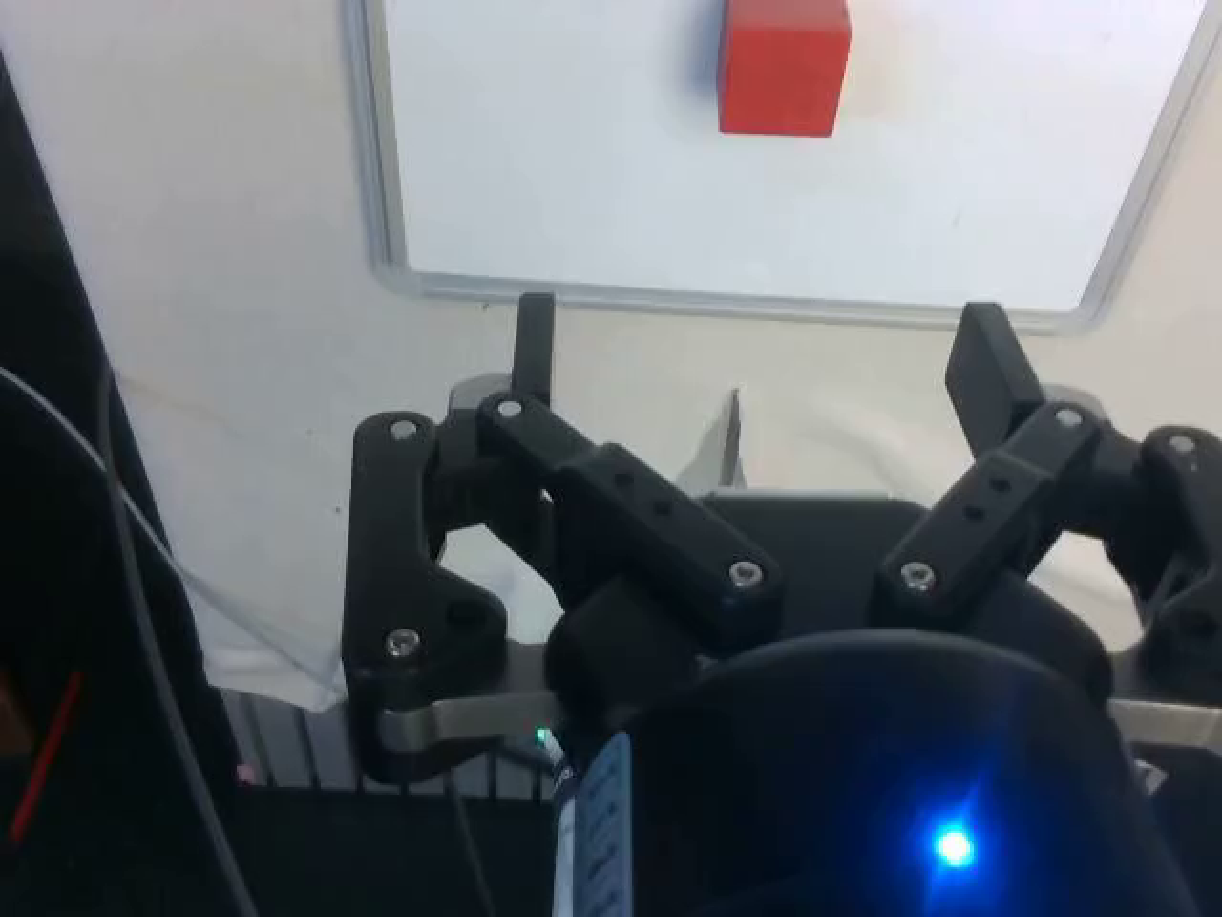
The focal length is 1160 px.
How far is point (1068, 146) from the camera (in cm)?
56.2
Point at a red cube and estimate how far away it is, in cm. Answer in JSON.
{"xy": [783, 46], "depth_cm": 47.3}
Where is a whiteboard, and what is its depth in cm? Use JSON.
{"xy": [558, 157], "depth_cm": 57.6}
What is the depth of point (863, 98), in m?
0.547
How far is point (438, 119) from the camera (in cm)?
56.4
